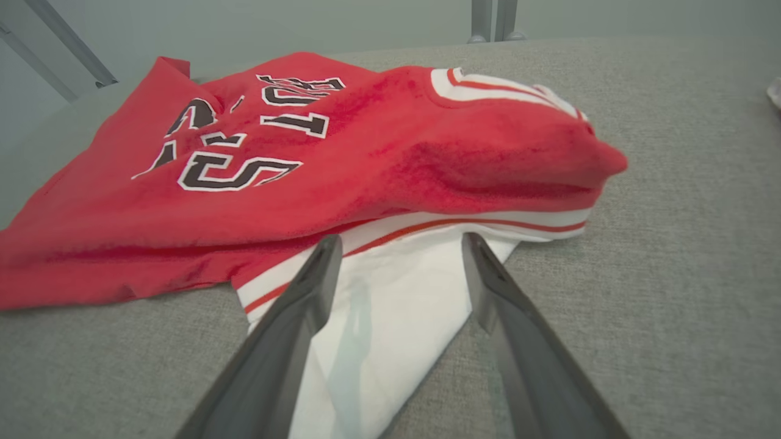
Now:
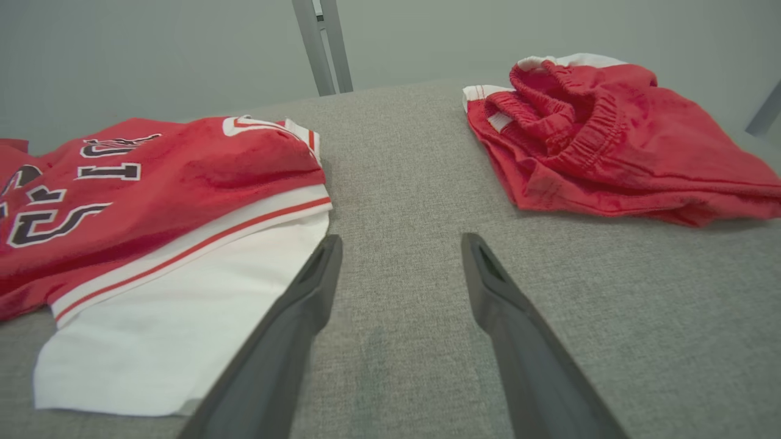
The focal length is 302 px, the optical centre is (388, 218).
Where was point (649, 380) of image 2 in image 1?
out of view
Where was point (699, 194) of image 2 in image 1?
out of view
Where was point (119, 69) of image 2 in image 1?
out of view
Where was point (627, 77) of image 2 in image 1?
out of view
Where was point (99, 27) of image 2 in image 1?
out of view
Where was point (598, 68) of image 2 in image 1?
out of view
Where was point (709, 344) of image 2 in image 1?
out of view
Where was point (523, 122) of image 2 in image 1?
out of view
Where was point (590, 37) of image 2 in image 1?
out of view
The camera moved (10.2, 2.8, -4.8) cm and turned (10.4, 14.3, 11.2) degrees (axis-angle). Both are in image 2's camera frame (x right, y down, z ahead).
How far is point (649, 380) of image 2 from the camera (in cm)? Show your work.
Same point in image 1: out of view, so can't triangulate
Depth ≈ 12.0 cm
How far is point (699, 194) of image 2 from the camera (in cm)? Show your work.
Same point in image 1: out of view, so can't triangulate
Depth ≈ 15.1 cm
